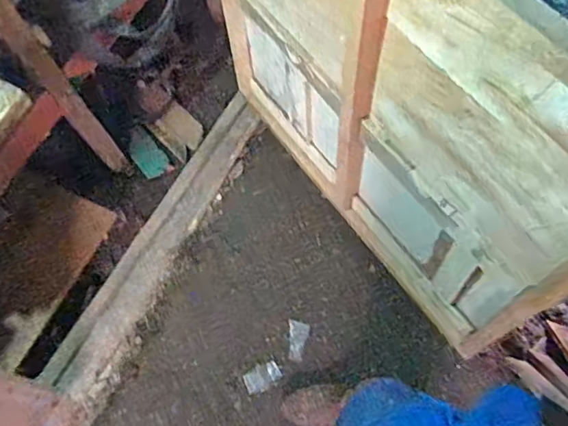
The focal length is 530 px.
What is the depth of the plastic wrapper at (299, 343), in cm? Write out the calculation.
Opposite edges: (297, 320), (297, 362)
Real size ≈ 11.4 cm
Apparent size = 362 - 320 = 42 px
Depth = focal length × real size / apparent size = 530 × 11.4 / 42 = 143.9 cm
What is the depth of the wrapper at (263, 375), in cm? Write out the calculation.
Opposite edges: (248, 393), (281, 367)
Real size ≈ 11.2 cm
Apparent size = √((281 - 248)² + (393 - 367)²) = 42 px
Depth = focal length × real size / apparent size = 530 × 11.2 / 42 = 141.3 cm
